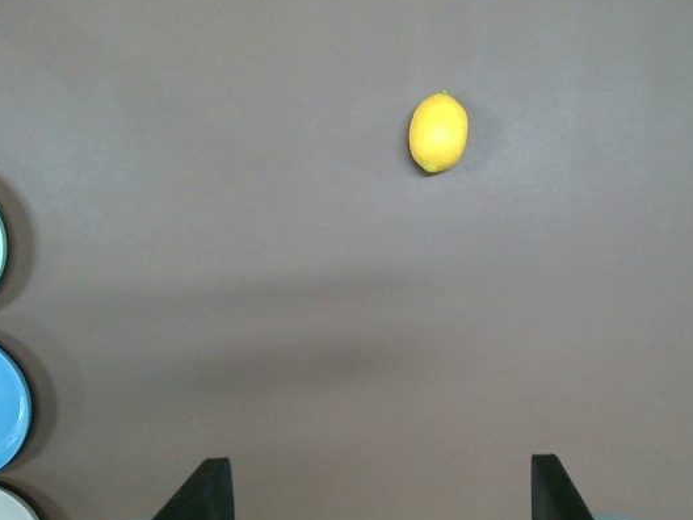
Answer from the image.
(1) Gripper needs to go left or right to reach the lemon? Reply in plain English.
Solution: I'd say right.
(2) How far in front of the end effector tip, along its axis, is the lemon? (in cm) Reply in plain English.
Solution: 39.2 cm.
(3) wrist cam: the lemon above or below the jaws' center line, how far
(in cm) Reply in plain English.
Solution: Roughly 16.6 cm up.
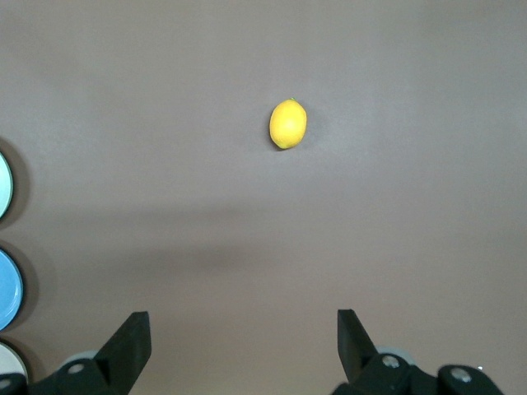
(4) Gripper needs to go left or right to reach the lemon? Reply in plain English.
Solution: I'd say right.
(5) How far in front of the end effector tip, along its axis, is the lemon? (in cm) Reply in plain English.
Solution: 39.0 cm.
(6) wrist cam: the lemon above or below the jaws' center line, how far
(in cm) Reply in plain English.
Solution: Roughly 14.1 cm up.
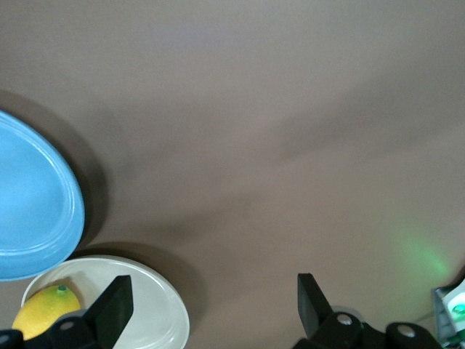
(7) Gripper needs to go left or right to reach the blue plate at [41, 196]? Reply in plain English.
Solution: I'd say left.
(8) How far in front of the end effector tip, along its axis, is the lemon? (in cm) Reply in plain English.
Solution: 13.7 cm.
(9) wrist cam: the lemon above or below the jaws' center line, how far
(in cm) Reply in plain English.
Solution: Roughly 9.6 cm down.
